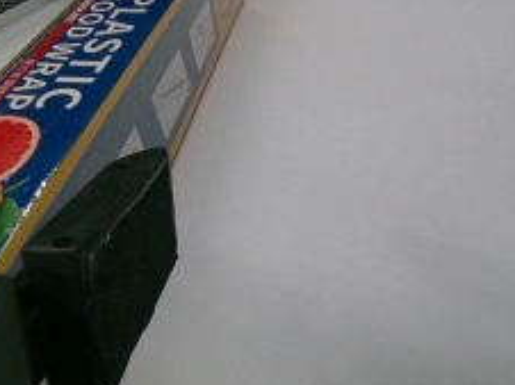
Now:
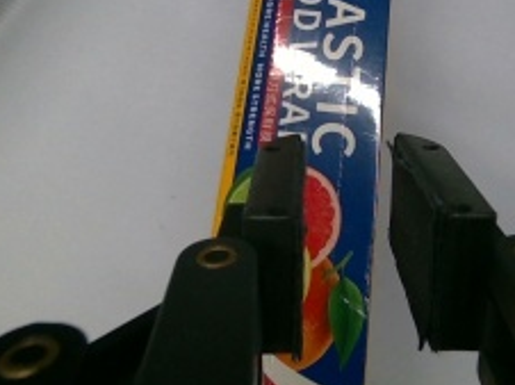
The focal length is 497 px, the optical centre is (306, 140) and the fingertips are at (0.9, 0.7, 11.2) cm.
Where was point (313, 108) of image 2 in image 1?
[52, 80]
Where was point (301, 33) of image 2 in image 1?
[70, 38]
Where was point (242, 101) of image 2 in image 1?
out of view
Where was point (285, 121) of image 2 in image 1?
[20, 88]
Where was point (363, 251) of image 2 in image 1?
[41, 177]
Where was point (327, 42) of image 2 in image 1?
[90, 43]
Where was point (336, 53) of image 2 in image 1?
[94, 49]
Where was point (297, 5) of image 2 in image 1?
[75, 25]
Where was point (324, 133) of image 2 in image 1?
[54, 94]
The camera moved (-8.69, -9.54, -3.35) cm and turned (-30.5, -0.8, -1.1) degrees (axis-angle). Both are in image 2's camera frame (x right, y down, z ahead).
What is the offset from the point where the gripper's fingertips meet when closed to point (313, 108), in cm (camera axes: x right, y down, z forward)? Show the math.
Match in image 1: (52, 80)
Lens distortion: small
Corrected for the turn = (52, 80) rotated by (30.5, 0.8, 1.1) degrees = (3, -245)
Parallax in y = -245 - 108 = -353 px
Pixels from centre = -245 - 140 = -385 px
Depth = (focal length * move down - pixels from centre * move ahead) / parallax = (497 * (-9.54) - (-385) * (-3.35)) / (-353) = (-4741.38 - 1289.75) / (-353) = -6031.13 / (-353) = 17.1 cm
Right of the camera = (x - centre x) * depth / focal length = (313 - 306) * 17.1 / 497 = 0.2 cm
Down from the camera = (y - centre y) * depth / focal length = (108 - 140) * 17.1 / 497 = -1.1 cm
Offset = (right, down, depth) - fingertips = (0.2, -1.1, 17.1) - (0.9, 0.7, 11.2) = (-0.7, -1.8, 5.9) cm
Between the fingers? no
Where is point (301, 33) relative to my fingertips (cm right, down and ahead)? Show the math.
Match in image 1: (70, 38)
Lens distortion: small
Corrected for the turn = (70, 38) rotated by (30.5, 0.8, 1.1) degrees = (10, -313)
Parallax in y = -313 - 33 = -346 px
Pixels from centre = -313 - 140 = -453 px
Depth = (focal length * move down - pixels from centre * move ahead) / parallax = (497 * (-9.54) - (-453) * (-3.35)) / (-346) = (-4741.38 - 1517.55) / (-346) = -6258.93 / (-346) = 18.1 cm
Right of the camera = (x - centre x) * depth / focal length = (301 - 306) * 18.1 / 497 = -0.2 cm
Down from the camera = (y - centre y) * depth / focal length = (33 - 140) * 18.1 / 497 = -3.9 cm
Offset = (right, down, depth) - fingertips = (-0.2, -3.9, 18.1) - (0.9, 0.7, 11.2) = (-1.1, -4.6, 6.9) cm
Between the fingers? no
